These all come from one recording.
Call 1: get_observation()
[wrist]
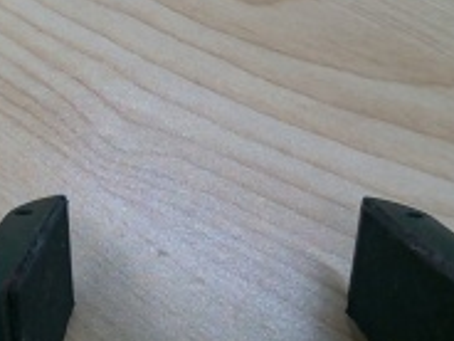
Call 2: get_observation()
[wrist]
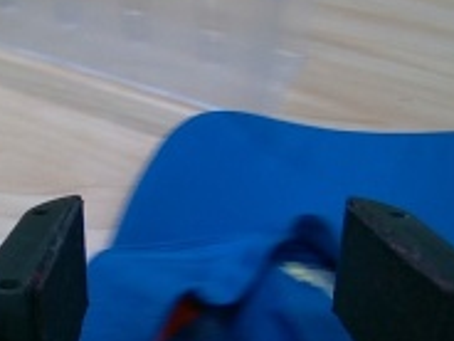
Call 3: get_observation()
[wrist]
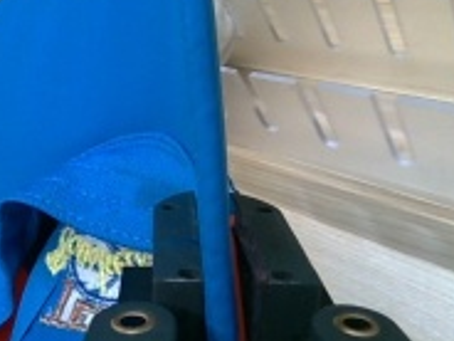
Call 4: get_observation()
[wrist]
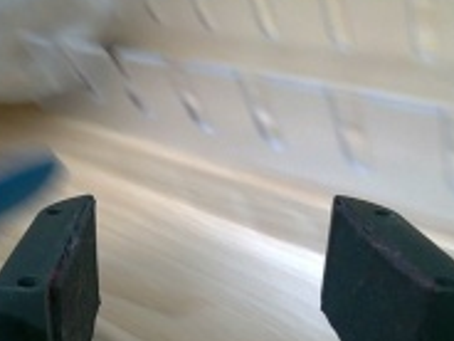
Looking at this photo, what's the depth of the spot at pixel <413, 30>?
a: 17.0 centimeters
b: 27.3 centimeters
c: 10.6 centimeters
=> b: 27.3 centimeters
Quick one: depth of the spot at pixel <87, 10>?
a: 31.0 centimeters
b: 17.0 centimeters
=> a: 31.0 centimeters
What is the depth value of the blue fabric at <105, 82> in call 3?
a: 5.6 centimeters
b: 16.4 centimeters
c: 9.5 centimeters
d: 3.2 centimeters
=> b: 16.4 centimeters
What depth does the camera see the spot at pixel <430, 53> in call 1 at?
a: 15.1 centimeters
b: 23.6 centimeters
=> a: 15.1 centimeters
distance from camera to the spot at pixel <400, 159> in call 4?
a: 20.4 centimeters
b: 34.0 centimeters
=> a: 20.4 centimeters
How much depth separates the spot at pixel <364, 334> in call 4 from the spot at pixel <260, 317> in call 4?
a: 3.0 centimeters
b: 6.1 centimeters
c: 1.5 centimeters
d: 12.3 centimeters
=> d: 12.3 centimeters
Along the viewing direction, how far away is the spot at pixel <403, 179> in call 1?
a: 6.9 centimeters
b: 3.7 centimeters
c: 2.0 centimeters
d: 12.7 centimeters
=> d: 12.7 centimeters
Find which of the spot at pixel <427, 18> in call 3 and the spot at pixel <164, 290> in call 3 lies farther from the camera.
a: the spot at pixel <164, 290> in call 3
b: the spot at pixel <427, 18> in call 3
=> b: the spot at pixel <427, 18> in call 3
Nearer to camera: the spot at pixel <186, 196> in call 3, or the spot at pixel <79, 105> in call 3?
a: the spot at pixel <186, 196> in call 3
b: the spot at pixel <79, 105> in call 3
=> a: the spot at pixel <186, 196> in call 3
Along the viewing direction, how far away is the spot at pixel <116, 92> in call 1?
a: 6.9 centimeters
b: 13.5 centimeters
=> b: 13.5 centimeters
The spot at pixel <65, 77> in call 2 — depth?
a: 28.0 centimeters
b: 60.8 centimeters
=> a: 28.0 centimeters
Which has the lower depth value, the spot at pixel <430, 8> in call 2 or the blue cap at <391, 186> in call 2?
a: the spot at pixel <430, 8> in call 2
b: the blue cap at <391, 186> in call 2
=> b: the blue cap at <391, 186> in call 2
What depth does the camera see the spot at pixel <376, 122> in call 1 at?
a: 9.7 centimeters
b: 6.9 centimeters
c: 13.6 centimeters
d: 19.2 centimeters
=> c: 13.6 centimeters
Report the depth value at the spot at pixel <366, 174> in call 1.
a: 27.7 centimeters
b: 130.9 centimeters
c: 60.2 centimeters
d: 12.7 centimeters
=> d: 12.7 centimeters
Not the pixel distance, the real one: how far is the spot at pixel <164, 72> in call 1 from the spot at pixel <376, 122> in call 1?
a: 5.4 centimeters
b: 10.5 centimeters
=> a: 5.4 centimeters
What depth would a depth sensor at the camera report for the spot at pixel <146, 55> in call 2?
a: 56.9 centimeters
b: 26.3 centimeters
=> b: 26.3 centimeters
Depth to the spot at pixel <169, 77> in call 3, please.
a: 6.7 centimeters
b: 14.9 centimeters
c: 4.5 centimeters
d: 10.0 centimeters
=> b: 14.9 centimeters
